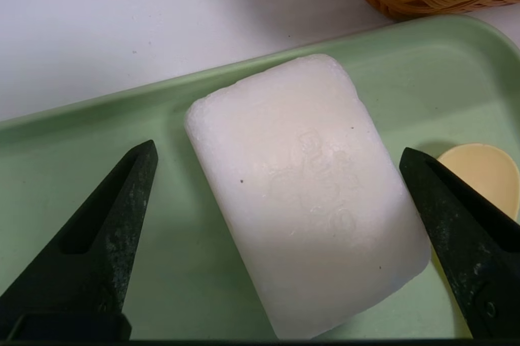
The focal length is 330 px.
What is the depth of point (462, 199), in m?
0.09
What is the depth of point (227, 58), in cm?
14.1
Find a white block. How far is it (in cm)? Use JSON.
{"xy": [306, 193], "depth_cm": 10.1}
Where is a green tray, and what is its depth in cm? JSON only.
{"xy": [20, 184], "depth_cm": 12.2}
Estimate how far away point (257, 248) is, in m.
0.10
